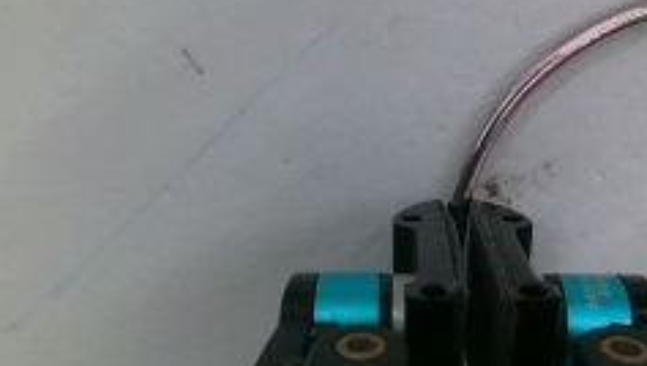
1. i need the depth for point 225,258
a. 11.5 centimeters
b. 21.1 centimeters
a
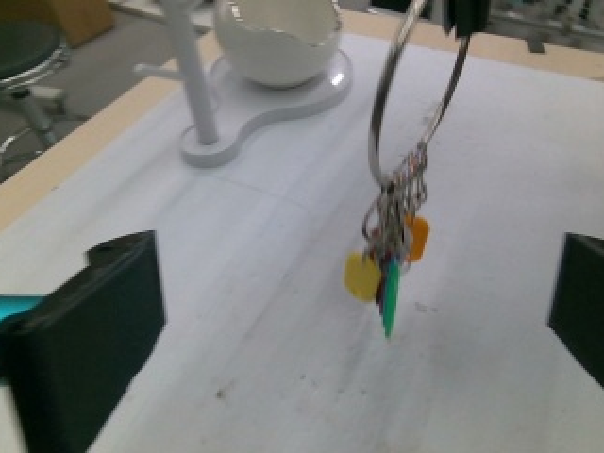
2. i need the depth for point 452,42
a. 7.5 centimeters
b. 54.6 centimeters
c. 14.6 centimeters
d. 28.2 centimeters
b
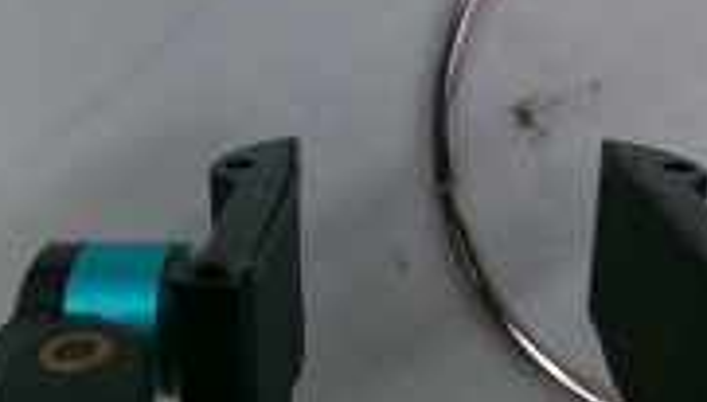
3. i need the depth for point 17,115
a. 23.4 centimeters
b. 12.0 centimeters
b
